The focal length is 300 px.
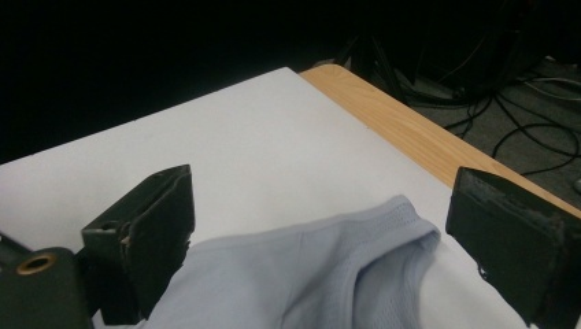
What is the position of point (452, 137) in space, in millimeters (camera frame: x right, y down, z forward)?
(212, -34, 386)

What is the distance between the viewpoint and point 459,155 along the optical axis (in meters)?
0.362

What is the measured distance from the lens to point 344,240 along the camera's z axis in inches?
9.59

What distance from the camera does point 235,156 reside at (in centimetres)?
35.0

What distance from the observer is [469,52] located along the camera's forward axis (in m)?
1.322

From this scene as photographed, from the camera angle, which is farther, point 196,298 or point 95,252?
point 196,298

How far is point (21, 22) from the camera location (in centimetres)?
53.8

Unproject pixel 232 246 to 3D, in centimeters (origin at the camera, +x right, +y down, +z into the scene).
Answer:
(-5.2, 7.3, 26.7)

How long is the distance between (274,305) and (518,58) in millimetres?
1718

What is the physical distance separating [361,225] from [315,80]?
317mm

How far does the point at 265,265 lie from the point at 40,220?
9.33 inches

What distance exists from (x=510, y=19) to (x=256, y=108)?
1352 mm

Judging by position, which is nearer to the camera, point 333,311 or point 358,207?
point 333,311

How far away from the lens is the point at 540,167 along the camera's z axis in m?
1.178

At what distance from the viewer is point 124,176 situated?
1.104 ft

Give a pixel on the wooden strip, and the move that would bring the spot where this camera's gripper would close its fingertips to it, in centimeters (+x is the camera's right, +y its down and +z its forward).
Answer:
[410, 130], offset (15.3, -5.1, 28.6)

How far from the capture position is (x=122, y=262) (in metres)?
0.060
